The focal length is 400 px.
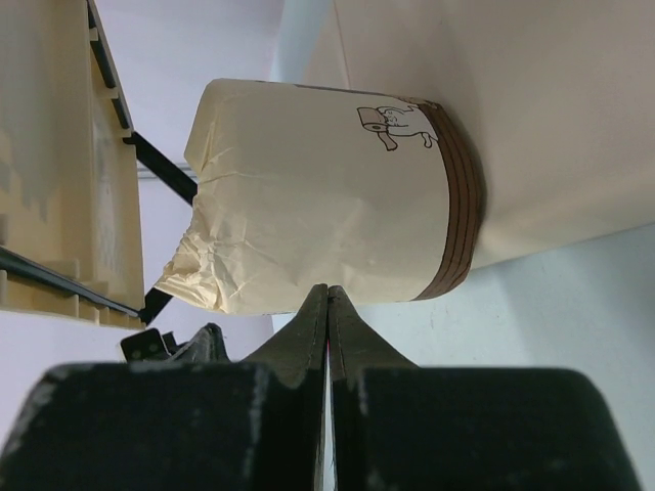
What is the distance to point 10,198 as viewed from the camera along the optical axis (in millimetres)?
177

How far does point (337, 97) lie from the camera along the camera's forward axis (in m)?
0.185

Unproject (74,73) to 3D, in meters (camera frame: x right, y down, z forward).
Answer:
(-0.161, -0.109, 0.246)

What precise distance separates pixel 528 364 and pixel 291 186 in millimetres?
148

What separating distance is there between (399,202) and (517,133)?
5.7 cm

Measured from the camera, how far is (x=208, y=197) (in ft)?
0.550

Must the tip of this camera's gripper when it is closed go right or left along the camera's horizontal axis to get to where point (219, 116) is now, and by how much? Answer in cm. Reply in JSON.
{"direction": "left", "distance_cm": 4.5}

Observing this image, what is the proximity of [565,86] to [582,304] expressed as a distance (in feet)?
0.294

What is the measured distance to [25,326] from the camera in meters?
0.793

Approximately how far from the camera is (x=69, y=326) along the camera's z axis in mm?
816

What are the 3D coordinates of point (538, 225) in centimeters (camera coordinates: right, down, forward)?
(9.0, -1.0, 17.4)

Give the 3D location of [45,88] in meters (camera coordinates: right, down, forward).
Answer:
(-0.164, -0.091, 0.226)

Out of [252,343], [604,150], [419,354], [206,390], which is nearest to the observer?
[206,390]

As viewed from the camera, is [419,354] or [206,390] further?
[419,354]

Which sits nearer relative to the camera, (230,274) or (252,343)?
(230,274)

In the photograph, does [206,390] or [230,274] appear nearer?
[206,390]

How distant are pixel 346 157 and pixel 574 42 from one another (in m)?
0.093

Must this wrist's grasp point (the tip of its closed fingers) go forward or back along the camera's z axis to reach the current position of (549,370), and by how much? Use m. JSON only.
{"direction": "back", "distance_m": 0.115}

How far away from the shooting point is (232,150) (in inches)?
6.40

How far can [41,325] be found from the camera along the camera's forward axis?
80.2cm

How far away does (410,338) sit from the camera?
31.4 cm

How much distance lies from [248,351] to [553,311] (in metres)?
0.784

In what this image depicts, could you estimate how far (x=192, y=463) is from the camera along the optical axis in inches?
1.17

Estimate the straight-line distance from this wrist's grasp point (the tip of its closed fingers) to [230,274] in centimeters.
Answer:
4.6

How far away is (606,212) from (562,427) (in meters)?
0.148

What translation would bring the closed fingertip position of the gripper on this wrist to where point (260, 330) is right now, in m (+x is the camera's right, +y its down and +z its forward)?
(-0.162, 0.170, 0.758)

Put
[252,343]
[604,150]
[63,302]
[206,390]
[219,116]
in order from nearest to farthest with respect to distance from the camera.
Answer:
[206,390] < [604,150] < [219,116] < [63,302] < [252,343]
